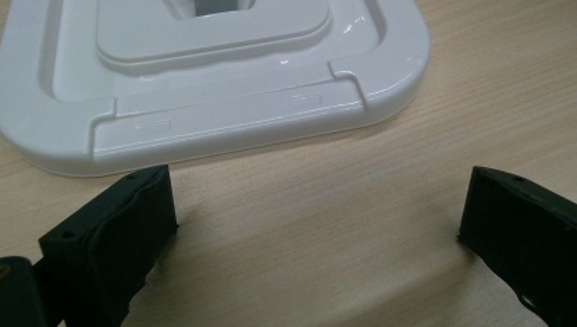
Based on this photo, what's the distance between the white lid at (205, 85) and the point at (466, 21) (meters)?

0.124 m

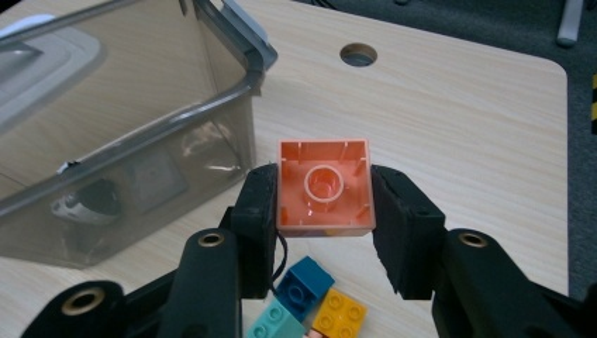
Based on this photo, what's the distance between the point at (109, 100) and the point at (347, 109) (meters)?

0.254 m

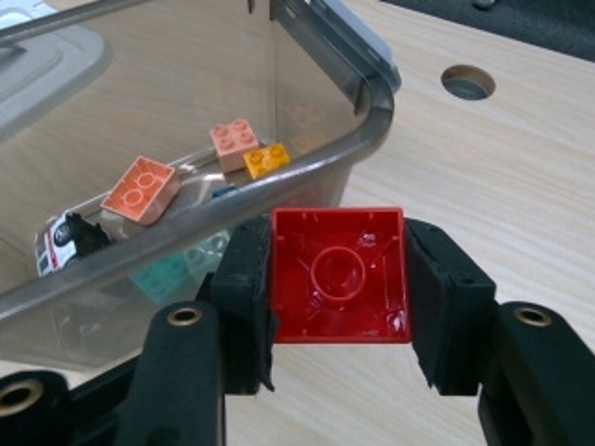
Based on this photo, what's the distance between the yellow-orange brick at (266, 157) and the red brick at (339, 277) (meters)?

0.218 m

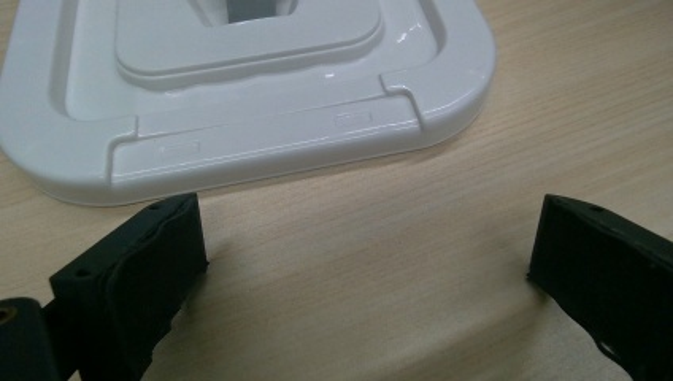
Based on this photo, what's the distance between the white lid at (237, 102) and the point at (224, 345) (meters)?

0.074 m

